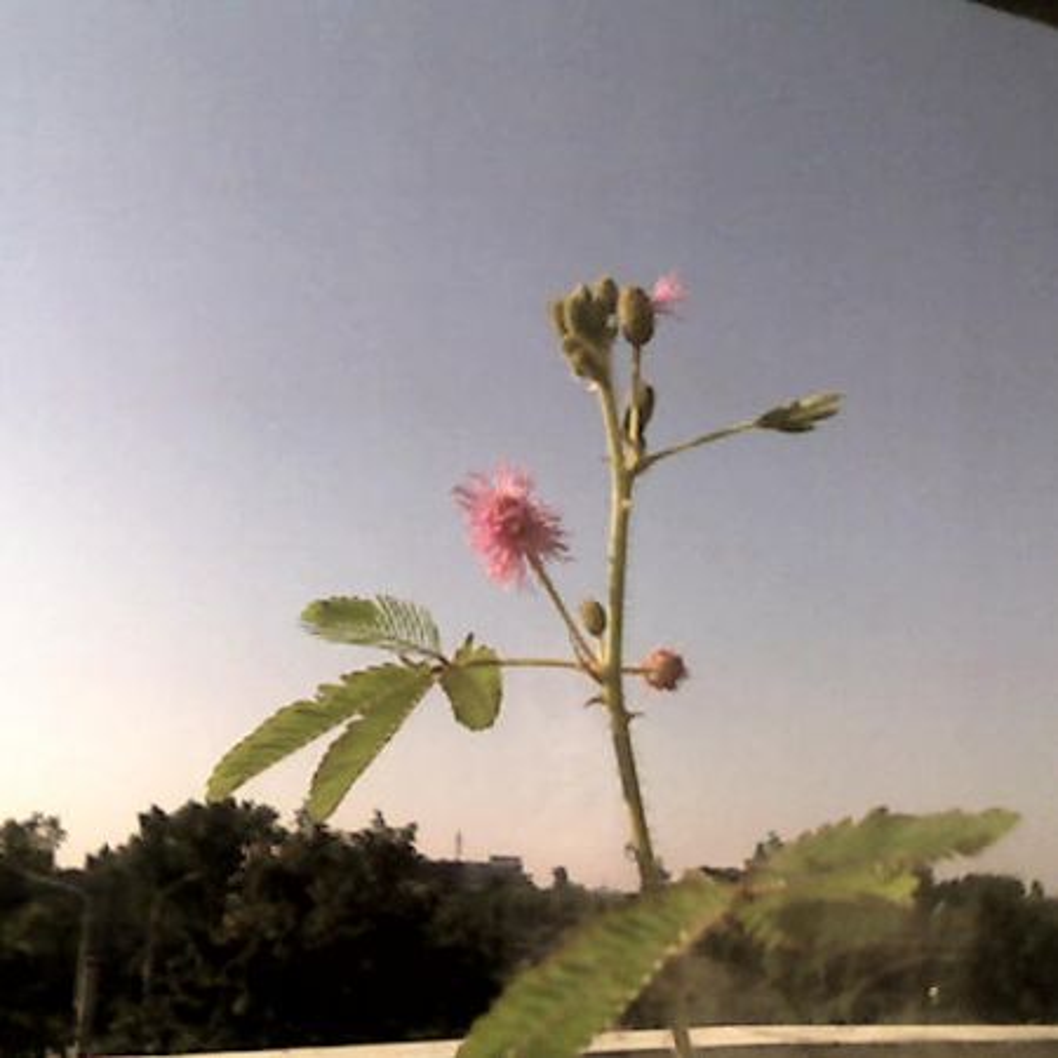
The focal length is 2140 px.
Q1. Find the true width of the pink flower @ (509, 523). Report lengths in millimeters. Just the number.
A1. 20

Q2. Grasp planning: width of the hairy stem @ (614, 664) (millimeters)? Just the number.
A2. 3

Q3. Verify: width of the green leaflet @ (859, 866) > 25 millimeters? Answer yes or no.
A3. no

Q4. Guess the length of the sunlit leaf @ (304, 725). Report lengths in millimeters. Just the number.
A4. 43

Q5. Depth reading at the pink flower @ (509, 523) (millimeters)? Just the number.
A5. 409

